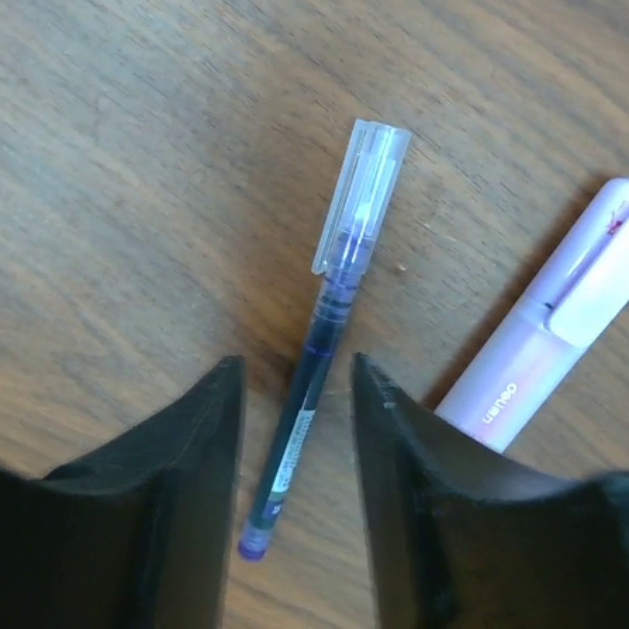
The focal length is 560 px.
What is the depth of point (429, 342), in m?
0.167
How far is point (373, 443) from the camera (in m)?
0.108
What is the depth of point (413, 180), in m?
0.154
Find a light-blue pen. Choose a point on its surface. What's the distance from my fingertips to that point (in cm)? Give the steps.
Where the fingertips would meet: at (295, 366), depth: about 14.9 cm
Light-blue pen: at (376, 151), depth: about 14.6 cm
Ahead = object depth - fingertip depth = 14.6 - 14.9 = -0.3 cm
Right of the fingertips: about 2.1 cm
Down from the fingertips: about -5.7 cm
Straight-line distance = sqrt(ahead^2 + right^2 + down^2) = sqrt((-0.3)^2 + 2.1^2 + (-5.7)^2) = 6.1 cm
